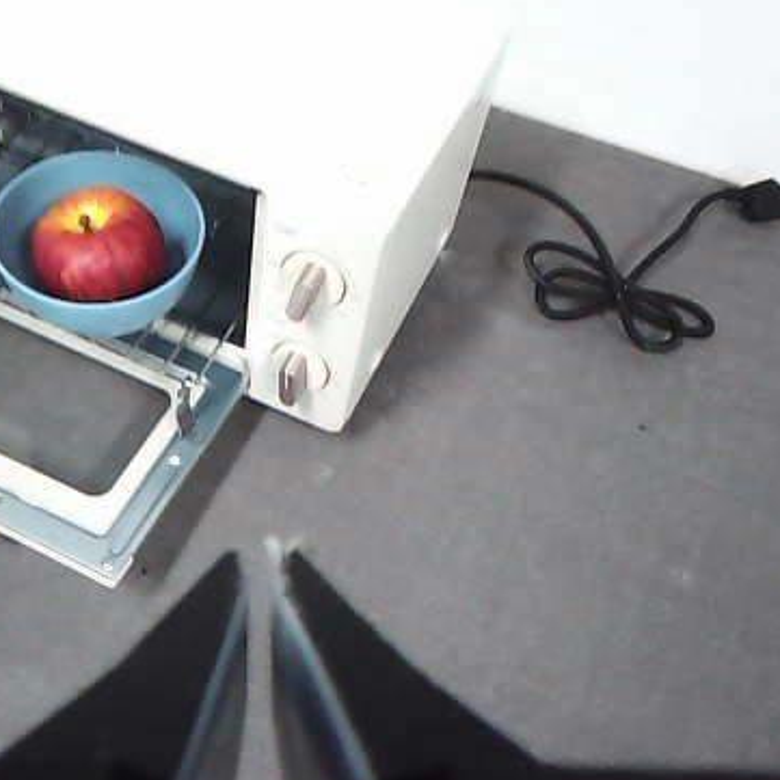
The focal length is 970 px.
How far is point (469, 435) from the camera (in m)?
0.645
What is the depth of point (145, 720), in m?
0.085
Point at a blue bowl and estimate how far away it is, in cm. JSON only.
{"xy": [74, 171], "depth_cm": 55.9}
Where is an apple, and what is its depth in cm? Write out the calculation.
Position in the image: (100, 249)
Edges: (34, 256), (161, 231)
Apparent size = sqrt((161 - 34)**2 + (256 - 231)**2) = 129 px
Real size ~ 7.0 cm
Depth = focal length * real size / apparent size = 970 * 7.0 / 129 = 52.6 cm
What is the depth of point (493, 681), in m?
0.546
